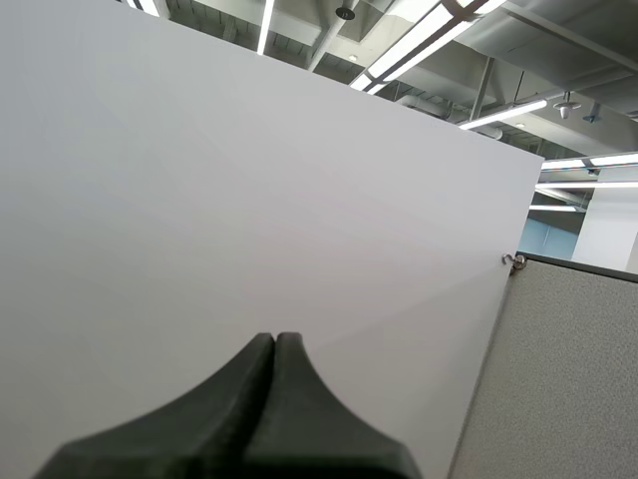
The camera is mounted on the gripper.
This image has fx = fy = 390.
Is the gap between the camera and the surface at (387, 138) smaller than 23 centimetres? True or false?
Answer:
False
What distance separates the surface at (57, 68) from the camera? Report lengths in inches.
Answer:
16.3 inches
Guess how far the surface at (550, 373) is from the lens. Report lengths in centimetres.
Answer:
47.2 centimetres
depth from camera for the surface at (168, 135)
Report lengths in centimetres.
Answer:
44.3 centimetres
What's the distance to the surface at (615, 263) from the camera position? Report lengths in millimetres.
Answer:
4211 millimetres
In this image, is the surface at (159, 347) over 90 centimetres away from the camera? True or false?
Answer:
False
